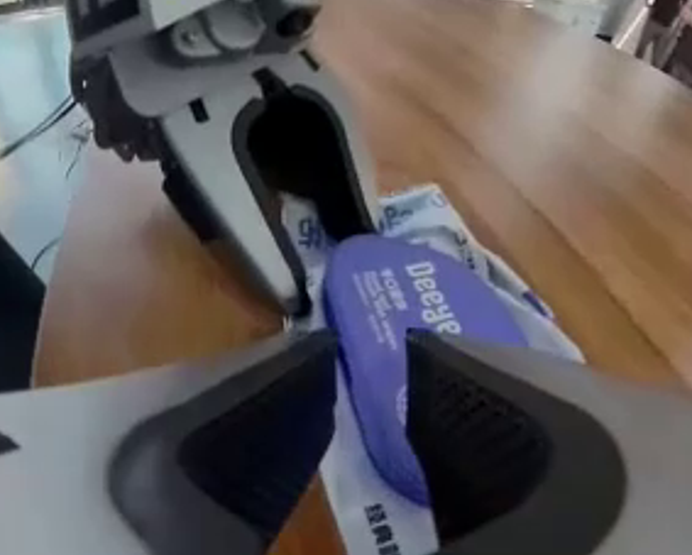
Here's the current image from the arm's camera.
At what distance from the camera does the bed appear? I don't see any bed in this image.
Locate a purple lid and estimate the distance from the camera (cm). x=404, y=309, 15.8 centimetres
